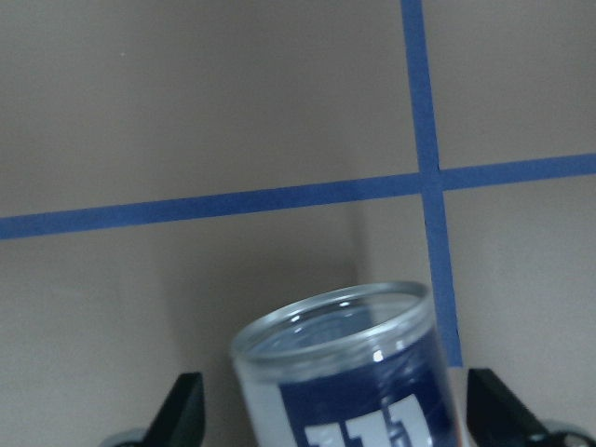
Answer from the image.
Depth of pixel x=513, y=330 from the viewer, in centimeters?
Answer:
20.0
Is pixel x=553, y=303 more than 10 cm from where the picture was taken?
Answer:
yep
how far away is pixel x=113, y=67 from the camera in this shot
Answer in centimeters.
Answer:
19.6
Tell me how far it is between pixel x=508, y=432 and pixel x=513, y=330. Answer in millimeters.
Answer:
95
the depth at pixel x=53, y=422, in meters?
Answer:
0.195
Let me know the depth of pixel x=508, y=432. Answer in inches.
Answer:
4.6
